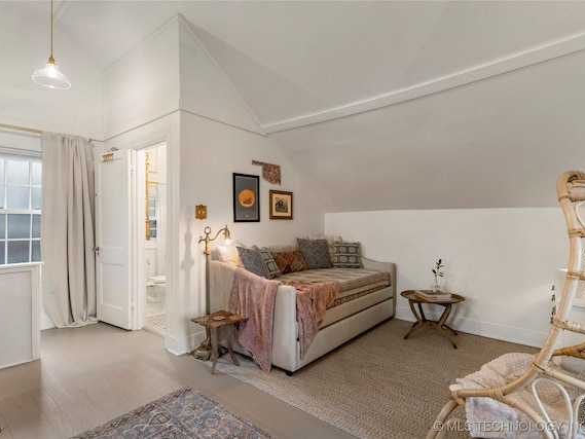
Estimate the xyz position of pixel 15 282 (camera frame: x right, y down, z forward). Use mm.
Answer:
(-2530, 573, 2908)

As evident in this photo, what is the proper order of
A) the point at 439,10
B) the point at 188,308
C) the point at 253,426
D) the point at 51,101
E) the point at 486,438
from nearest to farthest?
the point at 486,438 → the point at 253,426 → the point at 439,10 → the point at 188,308 → the point at 51,101

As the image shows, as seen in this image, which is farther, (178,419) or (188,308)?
(188,308)

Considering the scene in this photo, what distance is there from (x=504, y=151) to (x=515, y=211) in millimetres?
859

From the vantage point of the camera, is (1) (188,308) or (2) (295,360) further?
(1) (188,308)

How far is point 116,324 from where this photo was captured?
3.84 m

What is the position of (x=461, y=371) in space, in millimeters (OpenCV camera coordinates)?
(1439, 1296, 2700)

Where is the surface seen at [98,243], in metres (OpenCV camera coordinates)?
(-2.48, 0.30, 4.06)

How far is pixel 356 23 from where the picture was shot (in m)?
2.62

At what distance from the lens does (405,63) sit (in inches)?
108

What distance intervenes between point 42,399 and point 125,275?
62.0 inches

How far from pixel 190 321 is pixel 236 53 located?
2777 mm

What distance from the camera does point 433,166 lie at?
11.5 ft

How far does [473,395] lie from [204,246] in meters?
2.78

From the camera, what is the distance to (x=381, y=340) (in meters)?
3.42

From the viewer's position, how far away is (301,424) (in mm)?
2014

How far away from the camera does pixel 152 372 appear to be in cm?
270

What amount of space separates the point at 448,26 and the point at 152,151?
455 centimetres

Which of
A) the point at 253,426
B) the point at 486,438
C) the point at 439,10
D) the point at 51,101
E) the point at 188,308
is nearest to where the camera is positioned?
the point at 486,438

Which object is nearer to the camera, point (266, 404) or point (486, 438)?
point (486, 438)

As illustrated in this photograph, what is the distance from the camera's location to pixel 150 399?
2.28 metres

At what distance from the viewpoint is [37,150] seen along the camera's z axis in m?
3.73

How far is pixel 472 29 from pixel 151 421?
350cm
